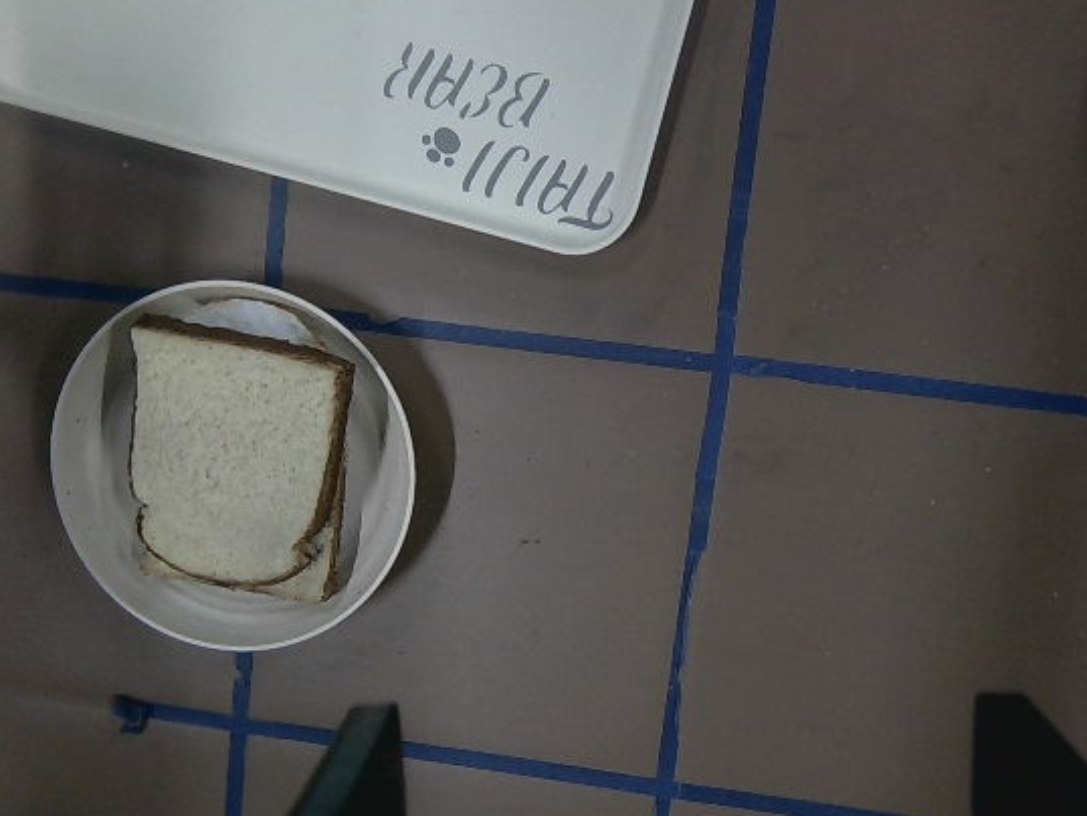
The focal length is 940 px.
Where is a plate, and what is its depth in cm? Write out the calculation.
Position in the image: (201, 615)
Opposite edges: (232, 281), (232, 649)
Size in pixels = 649 - 281 = 368 px
Physical size ≈ 19.8 cm
Depth = focal length * physical size / size in pixels = 940 * 19.8 / 368 = 50.6 cm
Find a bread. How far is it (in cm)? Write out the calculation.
Position in the image: (241, 413)
Opposite edges: (132, 445), (339, 463)
Size in pixels = sqrt((339 - 132)^2 + (463 - 445)^2) = 208 px
Physical size ≈ 11.2 cm
Depth = focal length * physical size / size in pixels = 940 * 11.2 / 208 = 50.6 cm
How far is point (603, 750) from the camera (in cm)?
52.0
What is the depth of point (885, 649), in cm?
50.0
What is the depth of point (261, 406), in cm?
47.2
